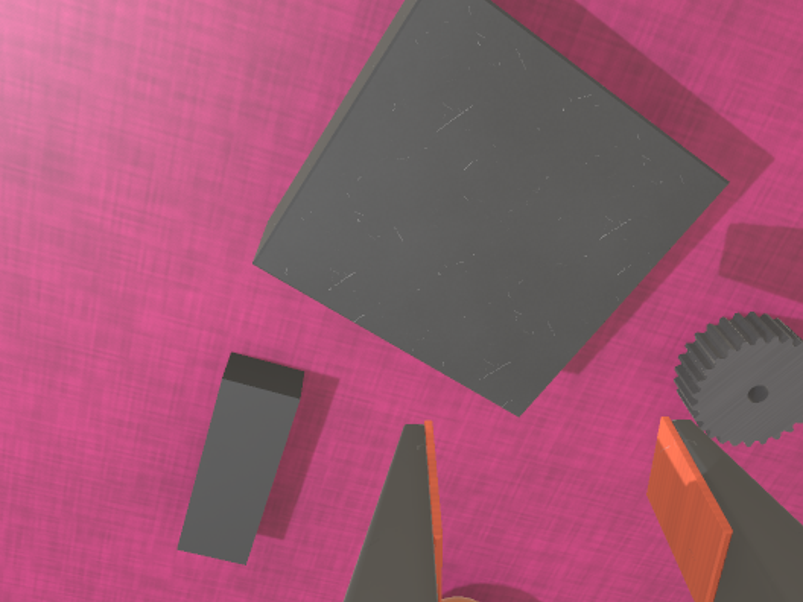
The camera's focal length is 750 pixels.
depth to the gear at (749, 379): 25.6 cm
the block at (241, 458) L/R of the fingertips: Left
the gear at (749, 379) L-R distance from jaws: Right by 9.7 cm
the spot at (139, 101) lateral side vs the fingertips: Left
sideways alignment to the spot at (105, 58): Left by 10.8 cm
